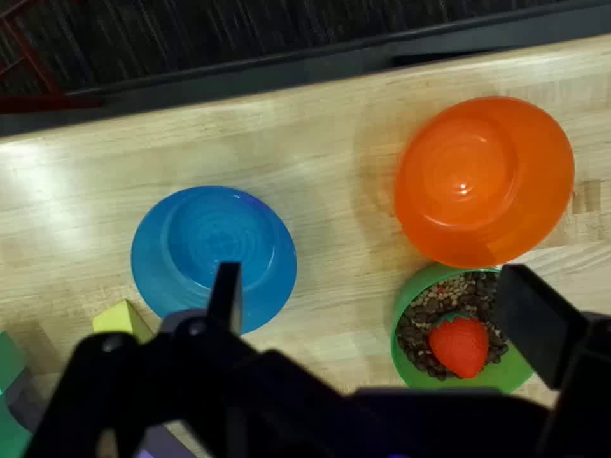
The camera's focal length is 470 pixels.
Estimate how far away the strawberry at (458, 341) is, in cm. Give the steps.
Real size: about 4.5 cm
Edge pixels: (458, 317), (458, 376)
Size in pixels = 376 - 317 = 59 px
Depth = focal length * real size / size in pixels = 470 * 4.5 / 59 = 35.8 cm
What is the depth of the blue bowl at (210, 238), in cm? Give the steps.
Real size: about 12.0 cm
Edge pixels: (132, 241), (296, 271)
Size in pixels = sqrt((296 - 132)^2 + (271 - 241)^2) = 167 px
Depth = focal length * real size / size in pixels = 470 * 12.0 / 167 = 33.8 cm
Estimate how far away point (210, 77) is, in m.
1.214
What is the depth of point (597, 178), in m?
0.360
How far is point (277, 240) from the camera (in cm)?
36.7
